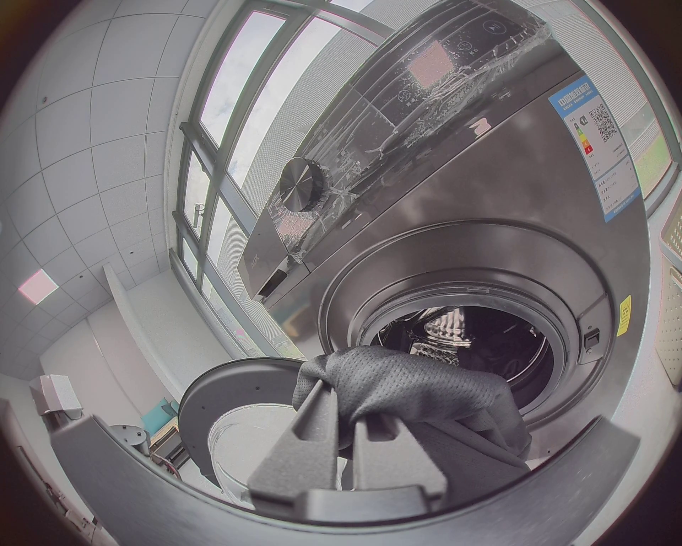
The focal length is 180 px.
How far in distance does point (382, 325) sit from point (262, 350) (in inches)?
110.95

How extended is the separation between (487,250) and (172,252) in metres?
4.393

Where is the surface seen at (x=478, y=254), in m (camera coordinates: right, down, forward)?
(0.125, -0.016, 0.144)

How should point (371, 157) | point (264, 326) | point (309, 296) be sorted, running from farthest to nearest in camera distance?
point (264, 326)
point (309, 296)
point (371, 157)

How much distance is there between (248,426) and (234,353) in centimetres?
359.7

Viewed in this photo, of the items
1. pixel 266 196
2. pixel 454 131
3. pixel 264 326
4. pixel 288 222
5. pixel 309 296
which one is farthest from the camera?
pixel 264 326

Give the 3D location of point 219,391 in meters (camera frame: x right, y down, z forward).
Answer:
(-0.224, 0.220, 0.261)

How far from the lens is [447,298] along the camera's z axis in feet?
0.572

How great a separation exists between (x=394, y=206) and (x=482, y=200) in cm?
7.5

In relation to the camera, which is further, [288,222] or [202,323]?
[202,323]

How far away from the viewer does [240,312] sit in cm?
244.4

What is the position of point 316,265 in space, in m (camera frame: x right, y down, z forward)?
(-0.033, -0.009, 0.241)

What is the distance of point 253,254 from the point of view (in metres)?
0.308

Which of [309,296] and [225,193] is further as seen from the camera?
[225,193]

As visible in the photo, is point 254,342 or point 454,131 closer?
point 454,131

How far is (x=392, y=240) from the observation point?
0.583ft

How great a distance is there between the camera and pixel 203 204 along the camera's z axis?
1756mm

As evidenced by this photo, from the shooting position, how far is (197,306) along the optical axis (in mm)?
2942

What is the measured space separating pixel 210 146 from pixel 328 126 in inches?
79.26

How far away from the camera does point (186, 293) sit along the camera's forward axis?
2.948 metres

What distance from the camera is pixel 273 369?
0.293 m

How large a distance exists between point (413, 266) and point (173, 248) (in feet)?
14.287

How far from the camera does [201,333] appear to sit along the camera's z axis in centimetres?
285.8
